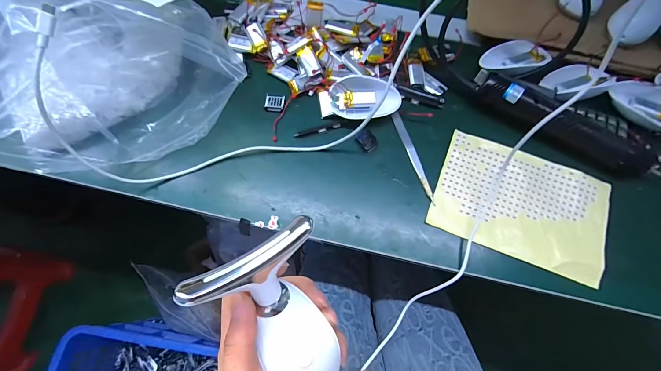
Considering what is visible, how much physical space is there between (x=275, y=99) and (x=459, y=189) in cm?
24.2

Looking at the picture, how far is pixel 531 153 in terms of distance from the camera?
36.2cm

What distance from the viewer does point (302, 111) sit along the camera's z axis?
0.38m

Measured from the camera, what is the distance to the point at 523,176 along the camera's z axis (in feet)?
1.17

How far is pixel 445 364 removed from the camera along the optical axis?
414 millimetres

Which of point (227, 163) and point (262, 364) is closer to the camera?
point (262, 364)

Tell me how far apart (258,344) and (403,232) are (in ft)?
0.64

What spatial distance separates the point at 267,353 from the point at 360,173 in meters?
0.21

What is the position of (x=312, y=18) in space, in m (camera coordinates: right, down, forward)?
(-0.023, -0.213, 0.394)

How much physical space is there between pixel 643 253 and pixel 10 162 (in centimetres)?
82.8

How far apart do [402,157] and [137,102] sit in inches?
12.83

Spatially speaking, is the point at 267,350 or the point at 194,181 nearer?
the point at 267,350

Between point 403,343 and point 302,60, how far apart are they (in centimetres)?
41.3

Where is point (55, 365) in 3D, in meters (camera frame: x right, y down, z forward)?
(-0.570, 0.375, 0.641)

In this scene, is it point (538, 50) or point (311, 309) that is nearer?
point (311, 309)

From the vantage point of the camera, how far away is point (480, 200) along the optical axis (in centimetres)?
35.0

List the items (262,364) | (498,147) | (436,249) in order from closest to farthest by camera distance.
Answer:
(262,364) < (436,249) < (498,147)

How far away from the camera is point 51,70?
318 mm

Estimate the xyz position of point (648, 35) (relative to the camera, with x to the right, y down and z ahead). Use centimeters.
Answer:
(38.7, -18.3, 37.7)

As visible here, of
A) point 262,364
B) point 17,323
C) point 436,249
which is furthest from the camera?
point 17,323

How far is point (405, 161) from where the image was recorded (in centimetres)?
36.3

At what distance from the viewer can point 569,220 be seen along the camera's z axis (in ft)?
1.12

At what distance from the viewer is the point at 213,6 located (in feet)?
1.36
